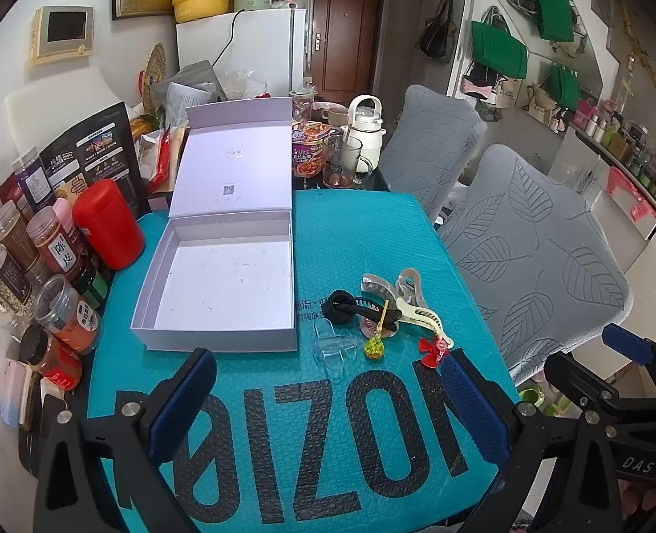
Q1. The spot at (443,337) and the spot at (391,500): which of them is farther from the lens? Tell me briefly.
A1. The spot at (443,337), I'd say.

Q2. Checking: how far is the spot at (528,205) from my camera right now? Tell me briefly.
A2. Estimated at 42.9 cm.

Q3. How much distance separates the camera from the spot at (397,401)? Tell me briefly.
A3. The camera is 30.8 cm from the spot at (397,401).

Q4. How far does the spot at (484,140) lie from the point of view of this shot? Tell me briefly.
A4. Its depth is about 178.7 cm.

